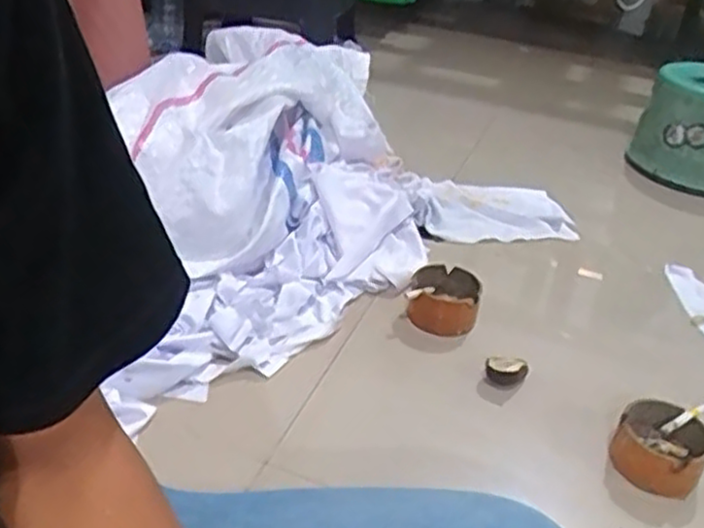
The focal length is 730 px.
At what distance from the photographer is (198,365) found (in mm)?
767

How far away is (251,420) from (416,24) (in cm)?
188.1

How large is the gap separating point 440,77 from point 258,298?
1.254 meters

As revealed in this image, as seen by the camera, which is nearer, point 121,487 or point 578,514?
point 121,487

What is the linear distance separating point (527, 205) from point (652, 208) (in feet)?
1.009

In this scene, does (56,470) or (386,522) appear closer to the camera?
(56,470)

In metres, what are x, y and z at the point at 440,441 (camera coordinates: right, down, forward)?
(0.089, 0.180, 0.746)

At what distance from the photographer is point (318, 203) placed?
961mm

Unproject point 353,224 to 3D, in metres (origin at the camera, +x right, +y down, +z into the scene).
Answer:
(0.002, -0.052, 0.977)

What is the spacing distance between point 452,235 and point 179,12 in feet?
3.516

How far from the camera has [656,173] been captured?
138.5 cm

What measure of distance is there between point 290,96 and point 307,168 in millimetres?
165

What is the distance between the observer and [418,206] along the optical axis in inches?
43.43

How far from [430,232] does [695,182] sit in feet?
1.839

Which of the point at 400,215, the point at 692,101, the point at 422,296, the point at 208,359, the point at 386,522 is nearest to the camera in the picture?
the point at 386,522

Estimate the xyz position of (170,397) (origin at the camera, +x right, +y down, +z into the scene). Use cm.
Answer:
(-18.4, 13.5, 74.0)

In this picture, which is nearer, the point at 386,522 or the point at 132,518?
the point at 132,518

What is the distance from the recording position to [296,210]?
95.1 centimetres

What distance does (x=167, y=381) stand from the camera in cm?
74.0

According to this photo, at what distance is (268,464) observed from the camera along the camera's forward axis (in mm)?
678

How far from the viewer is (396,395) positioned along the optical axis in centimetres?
79.3

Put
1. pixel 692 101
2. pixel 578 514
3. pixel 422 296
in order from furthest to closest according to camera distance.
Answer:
pixel 692 101 > pixel 422 296 > pixel 578 514

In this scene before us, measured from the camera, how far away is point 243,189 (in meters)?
0.874
